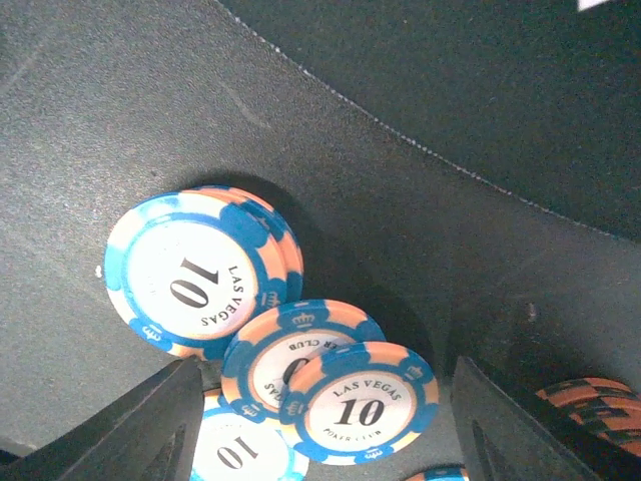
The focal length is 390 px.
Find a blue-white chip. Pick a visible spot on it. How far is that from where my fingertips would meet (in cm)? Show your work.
Where the fingertips would meet: at (327, 378), depth ≈ 9.6 cm
Blue-white chip: at (194, 268), depth ≈ 8.1 cm
Forward = object depth − fingertip depth = 8.1 − 9.6 = -1.5 cm
Right of the fingertips ≈ -2.8 cm
Down from the fingertips ≈ -2.8 cm
Distance = √(forward² + right² + down²) = √((-1.5)² + (-2.8)² + (-2.8)²) = 4.2 cm
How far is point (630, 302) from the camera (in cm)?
9.2
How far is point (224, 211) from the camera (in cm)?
7.8
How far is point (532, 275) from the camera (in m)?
0.091
